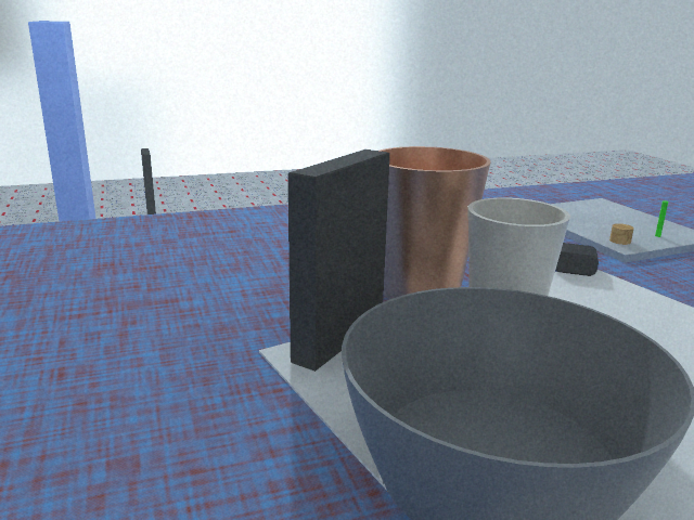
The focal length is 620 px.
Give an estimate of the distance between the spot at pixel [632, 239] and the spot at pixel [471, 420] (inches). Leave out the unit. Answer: 15.1
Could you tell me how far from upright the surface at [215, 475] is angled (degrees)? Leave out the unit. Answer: 90
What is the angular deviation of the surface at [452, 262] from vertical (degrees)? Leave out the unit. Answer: 7
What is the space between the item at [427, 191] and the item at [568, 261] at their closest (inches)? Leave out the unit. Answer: 4.0
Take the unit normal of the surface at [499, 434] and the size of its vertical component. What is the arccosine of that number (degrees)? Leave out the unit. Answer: 0
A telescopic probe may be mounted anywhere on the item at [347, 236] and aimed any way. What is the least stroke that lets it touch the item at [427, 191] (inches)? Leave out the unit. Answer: 0.7
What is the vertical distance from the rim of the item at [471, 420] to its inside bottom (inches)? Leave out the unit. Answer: 2.3
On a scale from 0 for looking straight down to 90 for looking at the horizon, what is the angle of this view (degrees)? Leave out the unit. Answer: 69
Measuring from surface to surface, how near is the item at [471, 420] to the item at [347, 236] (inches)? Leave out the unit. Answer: 2.0
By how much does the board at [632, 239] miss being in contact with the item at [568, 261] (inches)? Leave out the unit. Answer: 1.3
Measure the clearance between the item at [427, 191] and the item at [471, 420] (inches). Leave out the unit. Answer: 3.9
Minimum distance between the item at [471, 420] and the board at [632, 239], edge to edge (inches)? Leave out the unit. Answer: 11.1
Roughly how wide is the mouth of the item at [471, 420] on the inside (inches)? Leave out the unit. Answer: 6.0
